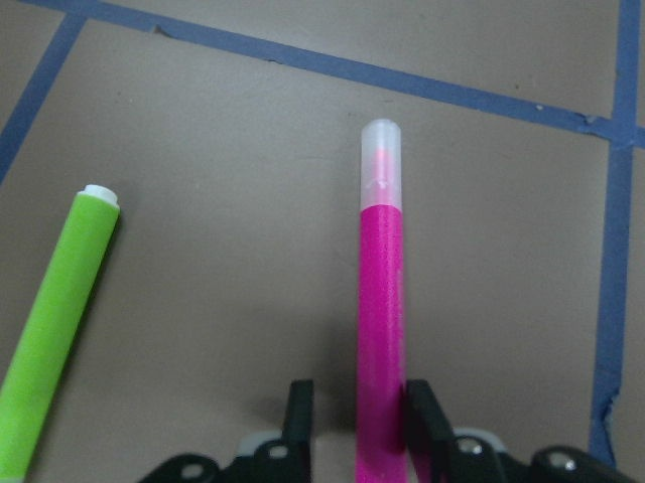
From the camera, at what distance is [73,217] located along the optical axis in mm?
165

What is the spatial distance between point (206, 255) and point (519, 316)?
0.386ft

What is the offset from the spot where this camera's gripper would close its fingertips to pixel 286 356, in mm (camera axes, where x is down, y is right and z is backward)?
(-17, -25, -5)

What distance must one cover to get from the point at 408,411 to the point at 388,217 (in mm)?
66

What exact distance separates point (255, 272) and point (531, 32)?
16.3cm

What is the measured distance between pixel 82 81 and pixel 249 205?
0.093m

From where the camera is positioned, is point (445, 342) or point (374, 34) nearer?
point (445, 342)

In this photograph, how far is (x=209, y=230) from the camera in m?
0.179

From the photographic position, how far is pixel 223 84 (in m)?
0.199

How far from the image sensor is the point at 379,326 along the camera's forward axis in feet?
0.506

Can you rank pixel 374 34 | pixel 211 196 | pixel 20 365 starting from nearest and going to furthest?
pixel 20 365 < pixel 211 196 < pixel 374 34

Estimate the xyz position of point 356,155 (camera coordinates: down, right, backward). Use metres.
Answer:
(-0.035, 0.013, -0.190)

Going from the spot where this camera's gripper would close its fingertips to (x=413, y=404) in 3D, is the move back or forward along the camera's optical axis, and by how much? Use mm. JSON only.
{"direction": "back", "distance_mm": 18}

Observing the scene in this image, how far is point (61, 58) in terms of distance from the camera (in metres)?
0.202

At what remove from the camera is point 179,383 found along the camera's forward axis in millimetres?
161

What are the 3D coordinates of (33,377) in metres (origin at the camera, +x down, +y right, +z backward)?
(0.044, -0.093, -0.150)

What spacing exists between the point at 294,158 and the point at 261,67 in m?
0.046

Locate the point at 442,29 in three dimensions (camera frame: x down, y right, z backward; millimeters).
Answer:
(-95, 53, -210)

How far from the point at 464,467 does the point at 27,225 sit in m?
0.172

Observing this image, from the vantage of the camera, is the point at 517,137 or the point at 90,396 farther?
the point at 517,137

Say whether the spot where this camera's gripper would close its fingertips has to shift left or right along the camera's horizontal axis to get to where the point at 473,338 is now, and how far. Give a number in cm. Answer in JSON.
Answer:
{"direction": "right", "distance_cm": 4.1}

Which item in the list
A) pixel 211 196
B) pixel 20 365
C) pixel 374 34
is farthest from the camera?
pixel 374 34

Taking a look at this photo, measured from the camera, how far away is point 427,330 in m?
0.168

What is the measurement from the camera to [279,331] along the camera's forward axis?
0.168 metres

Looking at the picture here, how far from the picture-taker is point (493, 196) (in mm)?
185

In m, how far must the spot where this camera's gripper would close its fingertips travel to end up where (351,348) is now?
0.021

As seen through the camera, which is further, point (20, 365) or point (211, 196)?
point (211, 196)
